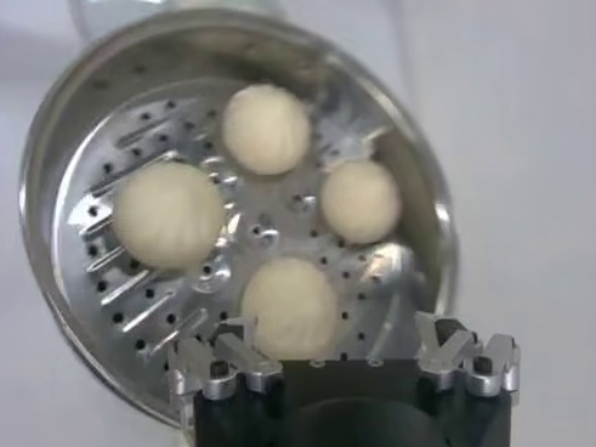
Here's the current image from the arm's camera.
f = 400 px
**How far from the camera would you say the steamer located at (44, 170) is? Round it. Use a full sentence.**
Looking through the camera, the steamer located at (44, 170) is about 23 cm away.

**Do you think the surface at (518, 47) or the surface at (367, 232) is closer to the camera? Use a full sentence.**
Looking at the surface at (518, 47) and the surface at (367, 232), what sits nearer the lens is the surface at (367, 232).

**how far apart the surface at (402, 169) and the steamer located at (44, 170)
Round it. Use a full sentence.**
Taking depth into account, the surface at (402, 169) and the steamer located at (44, 170) are 26 cm apart.

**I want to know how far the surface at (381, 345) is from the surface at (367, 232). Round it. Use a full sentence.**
The segment joining the surface at (381, 345) and the surface at (367, 232) has a length of 10 cm.

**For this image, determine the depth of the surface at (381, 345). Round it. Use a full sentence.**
As far as I can tell, the surface at (381, 345) is 34 cm from the camera.

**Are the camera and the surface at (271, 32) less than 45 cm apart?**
Yes.

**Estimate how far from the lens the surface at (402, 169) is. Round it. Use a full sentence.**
From the lens, the surface at (402, 169) is about 35 cm away.

